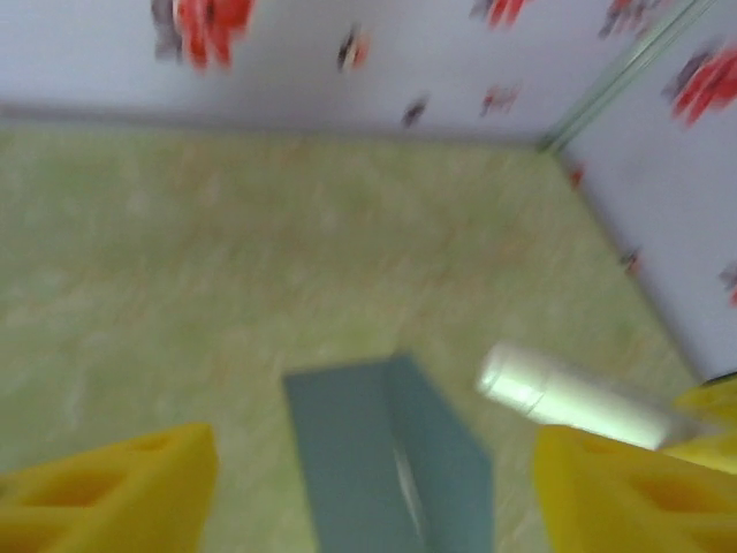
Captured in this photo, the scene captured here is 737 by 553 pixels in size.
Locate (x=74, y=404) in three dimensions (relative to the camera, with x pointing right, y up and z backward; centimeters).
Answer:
(-20.5, -9.0, -31.3)

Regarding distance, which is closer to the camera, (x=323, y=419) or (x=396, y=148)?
(x=323, y=419)

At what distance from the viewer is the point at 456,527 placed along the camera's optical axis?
0.380 metres

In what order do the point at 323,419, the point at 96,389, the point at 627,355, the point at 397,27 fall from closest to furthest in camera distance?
the point at 96,389 → the point at 323,419 → the point at 397,27 → the point at 627,355

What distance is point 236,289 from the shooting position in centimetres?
40.6

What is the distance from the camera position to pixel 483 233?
1.930 feet

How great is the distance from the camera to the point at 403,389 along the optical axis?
1.397 ft

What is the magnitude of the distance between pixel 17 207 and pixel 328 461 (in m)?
0.324

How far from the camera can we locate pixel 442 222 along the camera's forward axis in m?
0.564

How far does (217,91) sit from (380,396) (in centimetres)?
35.6

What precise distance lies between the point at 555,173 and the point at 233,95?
521mm

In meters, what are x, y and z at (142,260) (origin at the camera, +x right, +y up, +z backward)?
(-0.193, 0.013, -0.383)

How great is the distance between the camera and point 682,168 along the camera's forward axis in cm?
64.7

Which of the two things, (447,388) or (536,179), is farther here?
(536,179)

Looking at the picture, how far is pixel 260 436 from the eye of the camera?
0.353m

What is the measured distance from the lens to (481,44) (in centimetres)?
55.3

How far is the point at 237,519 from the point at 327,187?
0.339 meters

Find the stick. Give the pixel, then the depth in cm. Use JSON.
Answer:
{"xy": [564, 394], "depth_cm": 17.7}
